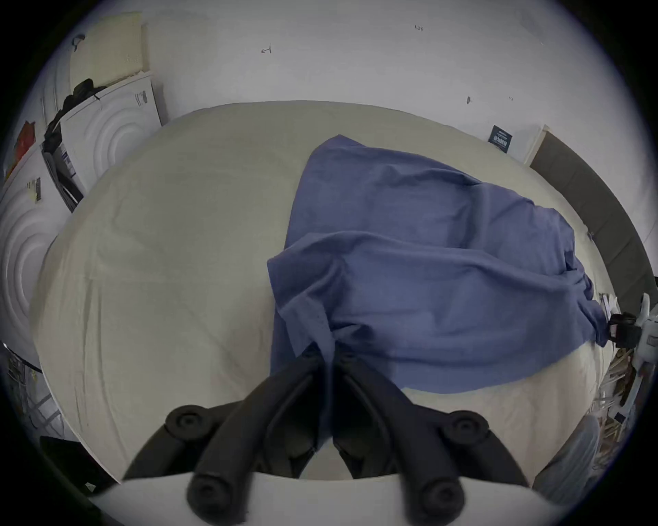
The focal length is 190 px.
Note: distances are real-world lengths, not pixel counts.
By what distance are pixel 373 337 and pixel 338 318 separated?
0.032 metres

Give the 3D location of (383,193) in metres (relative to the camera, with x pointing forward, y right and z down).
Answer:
(0.220, 0.065, -0.086)

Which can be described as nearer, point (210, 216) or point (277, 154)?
point (210, 216)

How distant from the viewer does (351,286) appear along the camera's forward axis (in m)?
0.161

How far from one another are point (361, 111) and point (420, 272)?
2.183 feet

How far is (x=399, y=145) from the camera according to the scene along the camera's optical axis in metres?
0.331

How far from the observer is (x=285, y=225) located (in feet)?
0.589

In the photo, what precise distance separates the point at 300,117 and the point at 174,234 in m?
0.446

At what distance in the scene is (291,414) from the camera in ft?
0.199

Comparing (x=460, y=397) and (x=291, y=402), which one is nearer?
(x=291, y=402)

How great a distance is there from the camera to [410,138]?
14.96 inches

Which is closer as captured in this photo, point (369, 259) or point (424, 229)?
point (369, 259)

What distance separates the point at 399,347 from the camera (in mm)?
143

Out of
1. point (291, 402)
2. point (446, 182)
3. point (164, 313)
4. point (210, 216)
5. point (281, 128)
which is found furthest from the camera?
point (281, 128)

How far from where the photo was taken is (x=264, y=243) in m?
0.166

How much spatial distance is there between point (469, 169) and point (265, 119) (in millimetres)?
516

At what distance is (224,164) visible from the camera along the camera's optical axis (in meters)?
0.247

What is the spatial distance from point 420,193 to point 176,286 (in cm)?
29.1

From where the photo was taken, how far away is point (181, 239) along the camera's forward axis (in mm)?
164

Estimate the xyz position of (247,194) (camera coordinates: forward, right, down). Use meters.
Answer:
(0.204, -0.095, -0.081)

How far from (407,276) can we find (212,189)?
0.821 feet

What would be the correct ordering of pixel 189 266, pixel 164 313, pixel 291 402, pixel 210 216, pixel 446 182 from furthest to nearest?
pixel 446 182, pixel 210 216, pixel 189 266, pixel 164 313, pixel 291 402

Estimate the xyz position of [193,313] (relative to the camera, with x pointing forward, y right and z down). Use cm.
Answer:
(12.8, -11.0, 4.0)
